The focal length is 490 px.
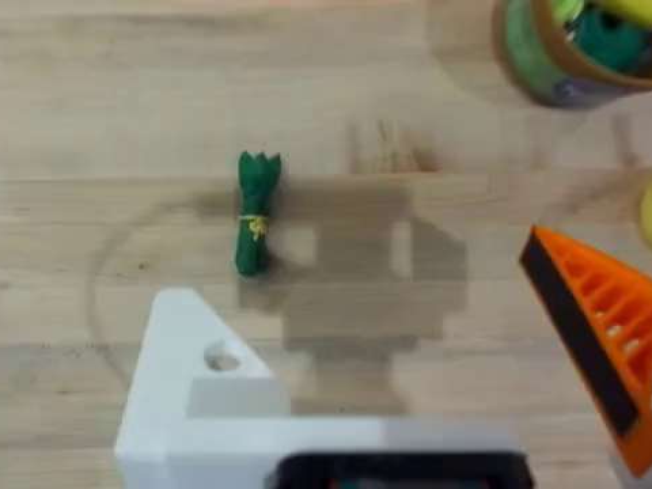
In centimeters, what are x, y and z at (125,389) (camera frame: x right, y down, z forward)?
(-16.6, 12.0, 39.8)

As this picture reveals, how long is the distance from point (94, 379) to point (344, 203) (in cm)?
25.7

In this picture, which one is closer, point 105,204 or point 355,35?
point 105,204

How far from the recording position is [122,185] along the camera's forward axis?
1.356 feet

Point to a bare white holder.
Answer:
[197, 395]

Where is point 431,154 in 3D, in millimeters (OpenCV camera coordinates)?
(91, -78, 440)

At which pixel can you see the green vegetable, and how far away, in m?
[253, 213], 0.405 m

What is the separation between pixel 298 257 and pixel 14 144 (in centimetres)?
26.5

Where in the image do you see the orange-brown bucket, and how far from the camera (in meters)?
(575, 53), 0.360 meters

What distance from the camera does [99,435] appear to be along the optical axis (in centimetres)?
39.4

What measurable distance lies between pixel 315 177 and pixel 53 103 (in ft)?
0.783

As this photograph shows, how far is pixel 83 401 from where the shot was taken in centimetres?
39.5

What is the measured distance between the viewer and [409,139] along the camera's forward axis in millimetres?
440

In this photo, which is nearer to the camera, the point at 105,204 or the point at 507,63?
the point at 105,204

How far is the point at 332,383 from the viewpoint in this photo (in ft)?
1.354

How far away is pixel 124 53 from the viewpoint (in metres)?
0.428

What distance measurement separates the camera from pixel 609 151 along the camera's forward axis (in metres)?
0.452

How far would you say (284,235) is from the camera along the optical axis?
0.420 metres

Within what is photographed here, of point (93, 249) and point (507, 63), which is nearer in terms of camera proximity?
point (93, 249)

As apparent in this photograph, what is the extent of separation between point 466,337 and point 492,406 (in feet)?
0.198
